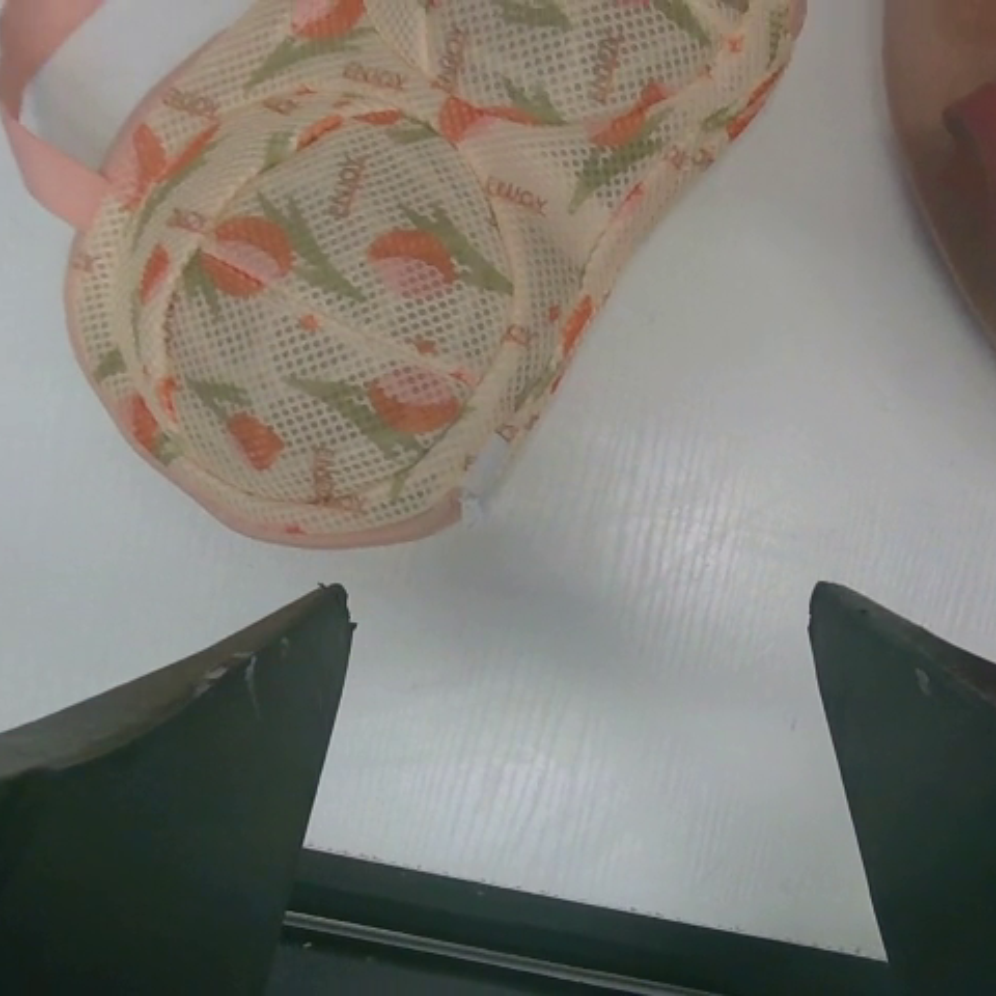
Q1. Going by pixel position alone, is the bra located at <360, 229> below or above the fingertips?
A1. above

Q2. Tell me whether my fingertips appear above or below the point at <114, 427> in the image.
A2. below

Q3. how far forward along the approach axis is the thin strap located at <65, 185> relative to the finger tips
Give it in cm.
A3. 18.1

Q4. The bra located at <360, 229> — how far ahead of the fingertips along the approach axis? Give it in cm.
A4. 15.1

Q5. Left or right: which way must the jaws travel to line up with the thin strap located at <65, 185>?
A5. left

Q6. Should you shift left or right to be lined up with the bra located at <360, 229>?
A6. left

